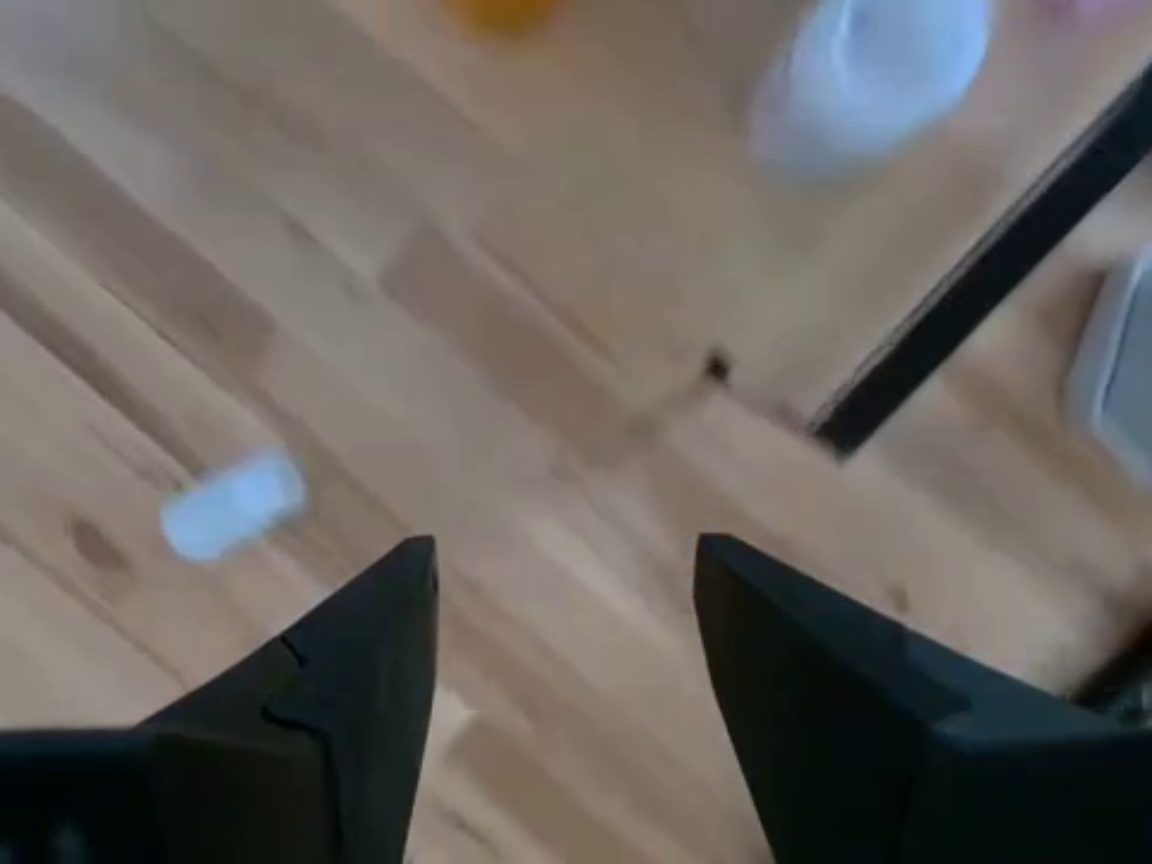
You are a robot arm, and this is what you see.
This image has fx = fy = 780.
* **which nearer the white cap at <231, 507> or the white bottle at <877, 70>:** white bottle
